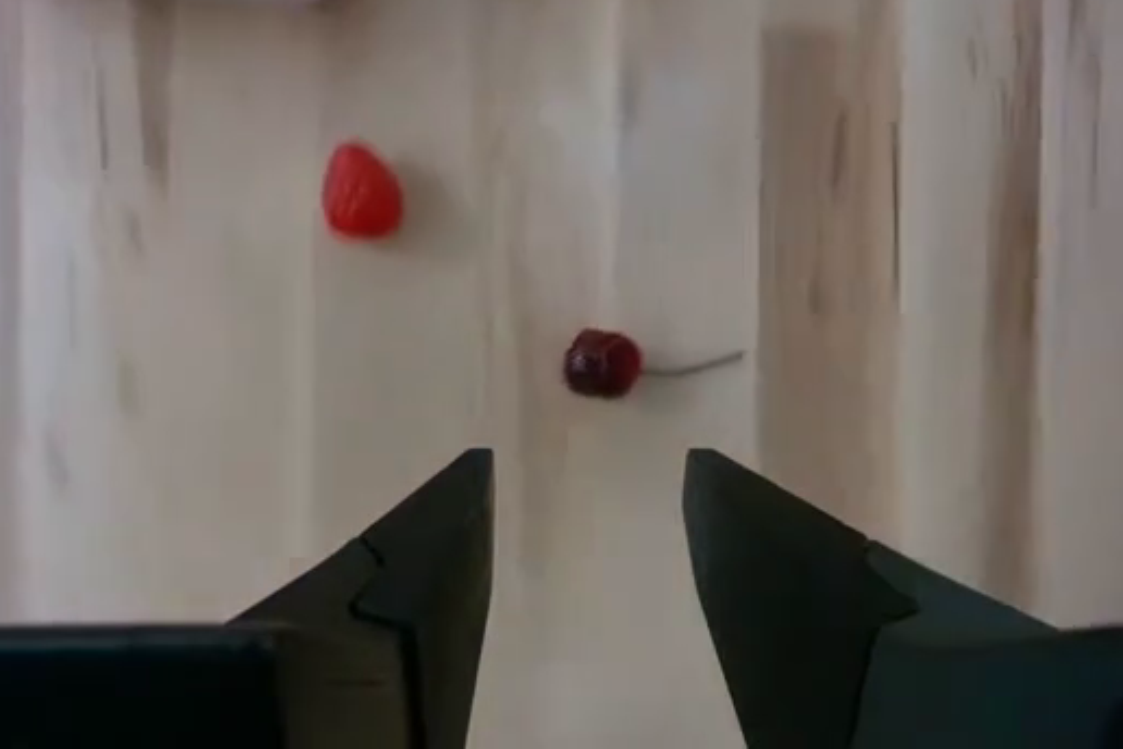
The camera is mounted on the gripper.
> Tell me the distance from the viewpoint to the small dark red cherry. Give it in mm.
195mm
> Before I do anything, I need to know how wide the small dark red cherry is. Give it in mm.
21mm
